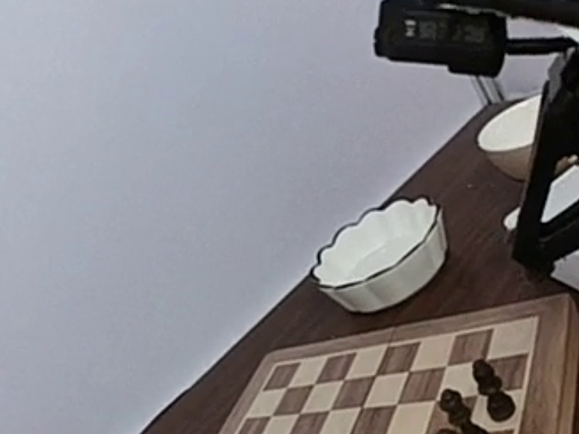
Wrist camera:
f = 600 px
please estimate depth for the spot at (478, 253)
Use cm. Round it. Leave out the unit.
53
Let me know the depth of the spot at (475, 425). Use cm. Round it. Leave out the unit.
30
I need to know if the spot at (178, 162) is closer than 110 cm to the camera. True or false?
True.
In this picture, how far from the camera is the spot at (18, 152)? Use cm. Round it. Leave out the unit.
58
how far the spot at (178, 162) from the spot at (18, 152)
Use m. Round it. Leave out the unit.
0.18
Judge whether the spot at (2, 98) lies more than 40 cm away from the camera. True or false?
True.
